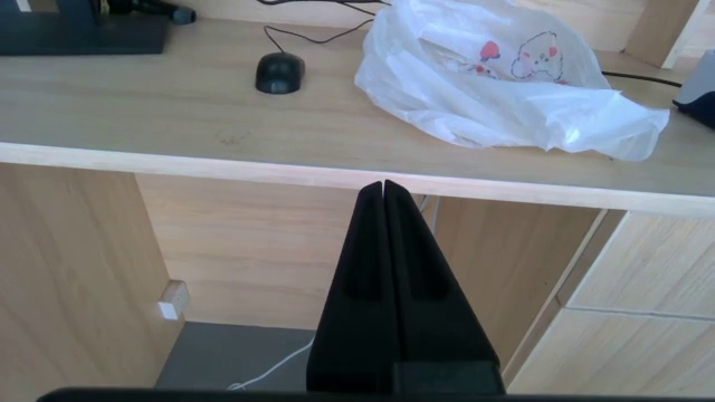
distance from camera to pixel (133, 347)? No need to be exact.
Close to 94 cm.
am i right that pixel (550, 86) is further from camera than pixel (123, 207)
No
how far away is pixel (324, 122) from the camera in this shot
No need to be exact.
36 cm.
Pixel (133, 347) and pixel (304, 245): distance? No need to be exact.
51 cm or so.
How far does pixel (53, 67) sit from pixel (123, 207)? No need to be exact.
About 47 cm, straight-line.
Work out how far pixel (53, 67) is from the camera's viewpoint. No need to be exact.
The depth is 43 cm.
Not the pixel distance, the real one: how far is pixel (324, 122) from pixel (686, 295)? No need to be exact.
That's roughly 41 cm.
